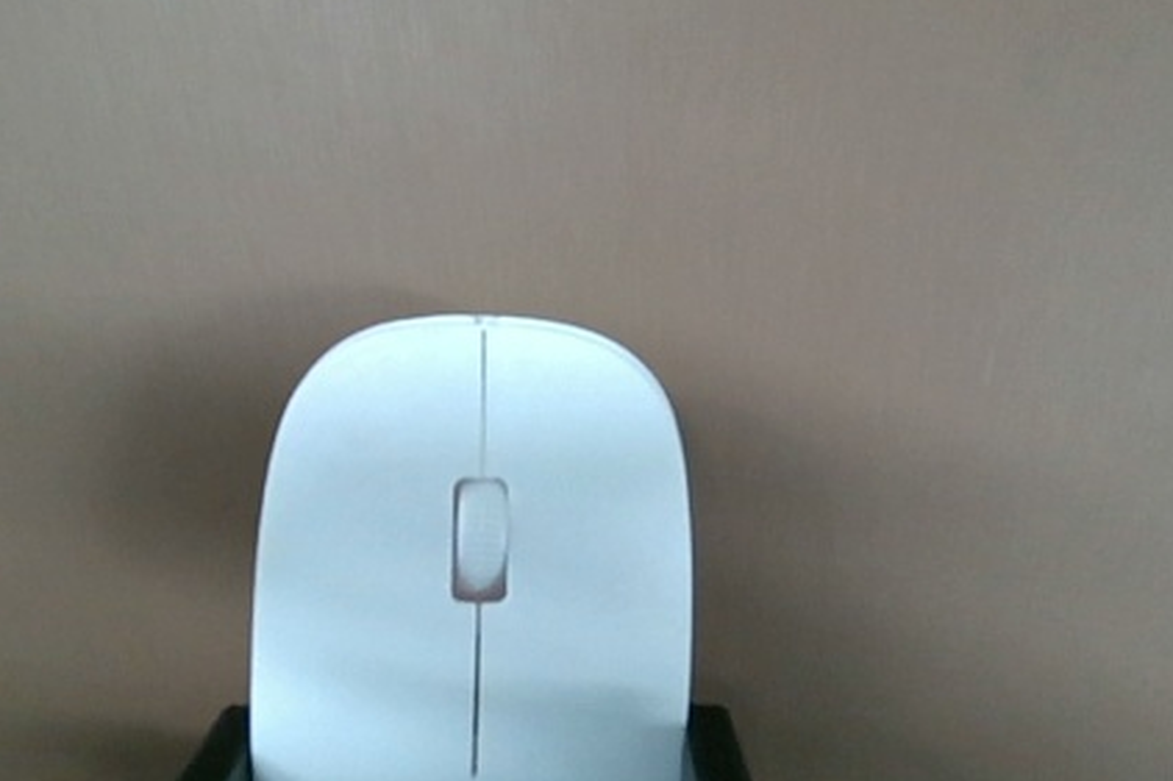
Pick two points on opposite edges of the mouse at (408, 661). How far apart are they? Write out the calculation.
Physical size ≈ 5.8 cm
Endpoints: (251, 661), (690, 661)
Size in the image = 690 − 251 = 439 px
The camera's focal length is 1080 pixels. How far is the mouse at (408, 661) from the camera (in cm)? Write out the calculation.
Depth = focal length × physical size / size in the image = 1080 × 5.8 / 439 = 14.3 cm
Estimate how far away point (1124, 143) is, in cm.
17.6
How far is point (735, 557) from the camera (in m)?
0.179
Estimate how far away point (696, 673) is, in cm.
18.1
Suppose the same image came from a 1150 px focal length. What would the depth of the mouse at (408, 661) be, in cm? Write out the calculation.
Depth = focal length × physical size / size in the image = 1150 × 5.8 / 439 = 15.2 cm
